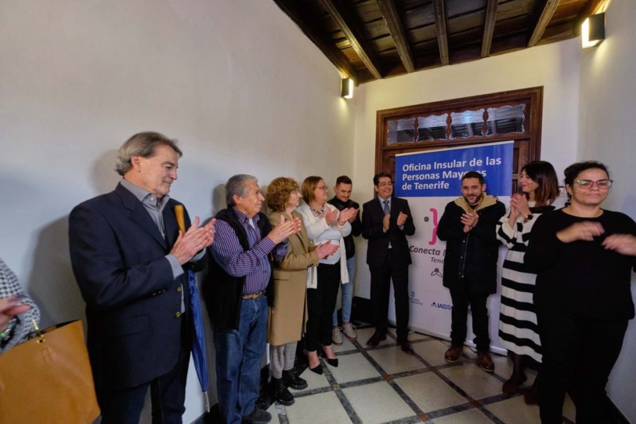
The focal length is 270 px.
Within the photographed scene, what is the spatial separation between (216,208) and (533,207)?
2.18 m

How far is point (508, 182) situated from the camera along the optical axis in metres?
2.75

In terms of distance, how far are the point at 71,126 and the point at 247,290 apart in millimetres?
1090

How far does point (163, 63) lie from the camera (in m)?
1.41

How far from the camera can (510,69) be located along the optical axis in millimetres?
2848

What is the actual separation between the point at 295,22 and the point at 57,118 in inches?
83.4

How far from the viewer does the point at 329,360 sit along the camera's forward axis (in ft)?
7.93

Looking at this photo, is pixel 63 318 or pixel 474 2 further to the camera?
pixel 474 2

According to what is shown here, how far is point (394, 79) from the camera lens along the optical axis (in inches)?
134

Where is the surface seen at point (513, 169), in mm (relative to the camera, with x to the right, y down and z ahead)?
(1992, -431, 2781)

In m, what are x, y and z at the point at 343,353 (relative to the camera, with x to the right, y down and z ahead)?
(0.24, 1.36, 2.61)

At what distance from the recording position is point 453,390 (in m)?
2.09

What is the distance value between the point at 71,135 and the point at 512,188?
11.1 feet

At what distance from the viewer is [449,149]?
3035 mm

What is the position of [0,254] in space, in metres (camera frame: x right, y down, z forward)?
(-1.04, 0.14, 0.89)

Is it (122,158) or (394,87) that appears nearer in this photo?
(122,158)

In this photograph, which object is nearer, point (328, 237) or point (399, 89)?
point (328, 237)

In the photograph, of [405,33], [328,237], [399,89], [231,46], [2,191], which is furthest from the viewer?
[399,89]

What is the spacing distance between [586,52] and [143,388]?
401 cm

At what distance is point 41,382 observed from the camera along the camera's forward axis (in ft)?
2.35

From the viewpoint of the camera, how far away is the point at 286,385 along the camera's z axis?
2.06m

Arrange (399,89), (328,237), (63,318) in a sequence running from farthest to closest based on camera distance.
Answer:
(399,89)
(328,237)
(63,318)

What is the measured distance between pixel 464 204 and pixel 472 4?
1763 mm
